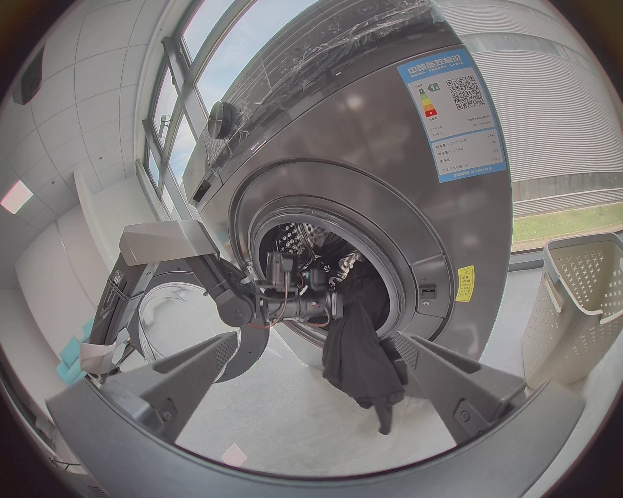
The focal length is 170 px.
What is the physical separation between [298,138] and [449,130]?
0.489 ft

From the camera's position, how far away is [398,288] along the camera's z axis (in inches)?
8.26

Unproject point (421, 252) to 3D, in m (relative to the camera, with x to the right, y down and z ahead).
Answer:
(0.124, 0.005, 0.171)

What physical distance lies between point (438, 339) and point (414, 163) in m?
0.262

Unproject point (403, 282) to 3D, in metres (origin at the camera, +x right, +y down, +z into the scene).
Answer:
(0.121, 0.047, 0.206)

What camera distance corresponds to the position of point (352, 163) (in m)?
0.157

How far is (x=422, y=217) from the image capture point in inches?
5.87

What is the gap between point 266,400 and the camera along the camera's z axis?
0.533m

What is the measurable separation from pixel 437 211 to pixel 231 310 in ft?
0.983

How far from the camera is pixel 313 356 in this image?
1.709 ft

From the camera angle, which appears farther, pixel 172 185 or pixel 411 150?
pixel 172 185

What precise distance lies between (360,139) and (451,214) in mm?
112

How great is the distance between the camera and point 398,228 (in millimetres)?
173

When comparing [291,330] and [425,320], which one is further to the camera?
[291,330]

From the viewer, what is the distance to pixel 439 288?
6.97 inches

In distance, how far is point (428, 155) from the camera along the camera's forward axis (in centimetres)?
11.7

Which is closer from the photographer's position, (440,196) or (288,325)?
(440,196)
